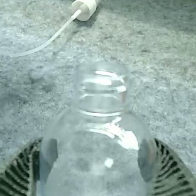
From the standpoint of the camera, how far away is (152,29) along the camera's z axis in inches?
11.63

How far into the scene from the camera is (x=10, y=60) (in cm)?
26.4

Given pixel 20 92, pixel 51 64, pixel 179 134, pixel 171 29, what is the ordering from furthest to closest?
pixel 171 29, pixel 51 64, pixel 20 92, pixel 179 134

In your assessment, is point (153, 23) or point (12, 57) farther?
point (153, 23)

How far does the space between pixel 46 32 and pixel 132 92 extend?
0.372 ft

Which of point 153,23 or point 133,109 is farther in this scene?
point 153,23

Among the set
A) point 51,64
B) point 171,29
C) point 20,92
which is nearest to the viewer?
point 20,92

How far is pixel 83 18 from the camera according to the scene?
0.973 ft

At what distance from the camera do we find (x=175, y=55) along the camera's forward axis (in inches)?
10.76

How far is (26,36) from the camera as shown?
286 mm

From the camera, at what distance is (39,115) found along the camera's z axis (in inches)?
8.94

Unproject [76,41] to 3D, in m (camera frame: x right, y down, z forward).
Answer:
(-0.021, -0.056, 0.282)

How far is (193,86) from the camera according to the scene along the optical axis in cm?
25.0

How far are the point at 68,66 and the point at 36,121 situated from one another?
0.06m

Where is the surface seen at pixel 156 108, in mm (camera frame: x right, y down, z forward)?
(48, 9, 234)

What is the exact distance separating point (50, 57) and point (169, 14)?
144 millimetres

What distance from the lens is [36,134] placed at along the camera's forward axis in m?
0.22

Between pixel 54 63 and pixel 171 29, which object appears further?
pixel 171 29

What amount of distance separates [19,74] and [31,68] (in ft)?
0.04

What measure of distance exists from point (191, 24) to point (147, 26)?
0.158ft

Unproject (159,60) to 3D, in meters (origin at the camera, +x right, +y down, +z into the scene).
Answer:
(0.058, -0.036, 0.269)

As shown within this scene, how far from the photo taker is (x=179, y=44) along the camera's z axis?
11.12 inches

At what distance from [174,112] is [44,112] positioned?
10.6cm
